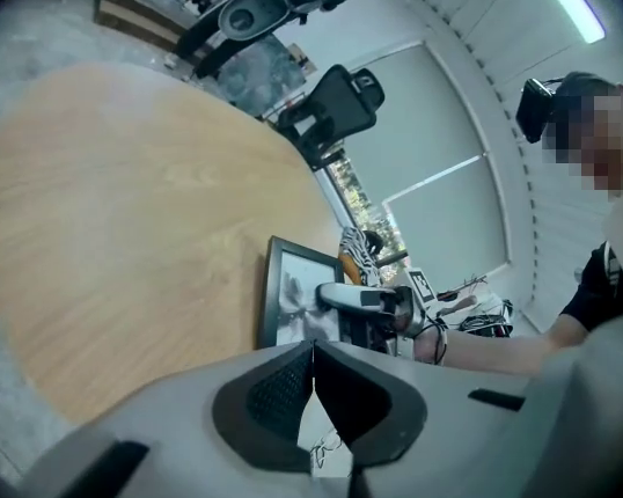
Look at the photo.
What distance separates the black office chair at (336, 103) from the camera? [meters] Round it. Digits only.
1.0

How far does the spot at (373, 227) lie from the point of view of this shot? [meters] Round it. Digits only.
2.3

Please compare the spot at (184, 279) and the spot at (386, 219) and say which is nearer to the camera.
spot at (184, 279)

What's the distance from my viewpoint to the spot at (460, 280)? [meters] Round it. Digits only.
2.2

